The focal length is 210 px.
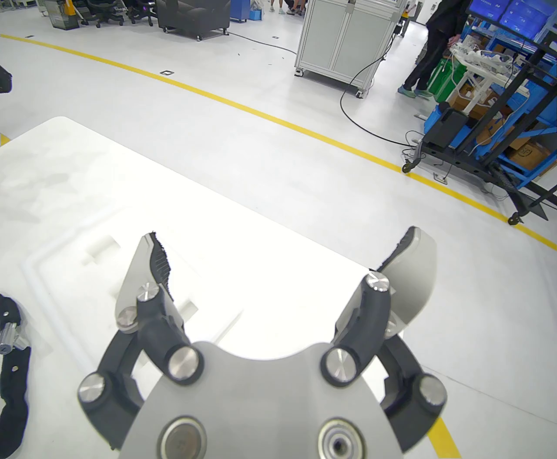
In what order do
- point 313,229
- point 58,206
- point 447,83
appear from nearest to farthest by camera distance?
point 58,206 → point 313,229 → point 447,83

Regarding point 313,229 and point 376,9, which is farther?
point 376,9

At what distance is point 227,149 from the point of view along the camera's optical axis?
4.842ft

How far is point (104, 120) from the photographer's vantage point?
147.4 centimetres

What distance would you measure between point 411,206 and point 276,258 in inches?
57.41

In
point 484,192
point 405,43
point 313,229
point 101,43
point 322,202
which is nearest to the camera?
point 313,229

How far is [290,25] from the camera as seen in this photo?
4100 millimetres

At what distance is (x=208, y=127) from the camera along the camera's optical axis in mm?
1594

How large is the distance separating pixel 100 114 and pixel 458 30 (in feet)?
12.926

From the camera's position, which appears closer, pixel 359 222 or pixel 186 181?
pixel 186 181

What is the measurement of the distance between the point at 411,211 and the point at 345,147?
0.742m

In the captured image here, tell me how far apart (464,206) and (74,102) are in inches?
128.23

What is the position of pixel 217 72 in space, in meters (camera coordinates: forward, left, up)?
(2.192, 0.573, 1.639)

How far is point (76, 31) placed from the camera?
2516mm

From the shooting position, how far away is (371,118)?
216.3cm

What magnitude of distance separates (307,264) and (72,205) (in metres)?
0.488

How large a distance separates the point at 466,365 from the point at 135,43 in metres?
4.208

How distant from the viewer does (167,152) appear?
1372mm

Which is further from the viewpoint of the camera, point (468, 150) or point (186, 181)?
point (468, 150)

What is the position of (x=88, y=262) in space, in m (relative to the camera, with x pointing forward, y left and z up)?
(0.321, 0.289, -0.062)

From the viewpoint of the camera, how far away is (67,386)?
0.259 meters

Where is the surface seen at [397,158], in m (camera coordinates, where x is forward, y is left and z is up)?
(1.788, -1.133, 0.573)

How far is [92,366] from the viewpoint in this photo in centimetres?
24.8
